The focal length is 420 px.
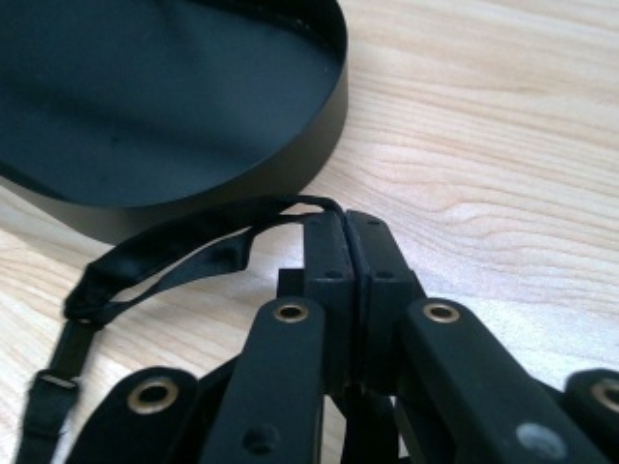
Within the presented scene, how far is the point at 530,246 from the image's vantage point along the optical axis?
0.488ft

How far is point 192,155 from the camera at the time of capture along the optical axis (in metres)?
0.182

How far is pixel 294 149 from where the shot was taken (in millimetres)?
146

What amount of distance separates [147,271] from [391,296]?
0.088 metres

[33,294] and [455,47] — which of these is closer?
[33,294]

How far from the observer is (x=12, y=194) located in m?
0.183

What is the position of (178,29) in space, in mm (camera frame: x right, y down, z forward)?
(-71, -110, 228)

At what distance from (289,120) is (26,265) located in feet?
0.402

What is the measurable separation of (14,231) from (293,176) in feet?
0.392

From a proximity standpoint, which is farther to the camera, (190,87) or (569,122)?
(190,87)

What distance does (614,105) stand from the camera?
17.8cm

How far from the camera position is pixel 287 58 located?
20.7cm

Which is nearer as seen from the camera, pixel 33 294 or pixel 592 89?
pixel 33 294

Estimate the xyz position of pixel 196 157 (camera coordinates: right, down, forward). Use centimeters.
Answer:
(-4.9, -3.2, 18.1)

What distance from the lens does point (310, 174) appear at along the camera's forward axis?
0.167 m

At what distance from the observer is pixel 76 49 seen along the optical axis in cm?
22.8

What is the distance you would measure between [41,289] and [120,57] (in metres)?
0.131
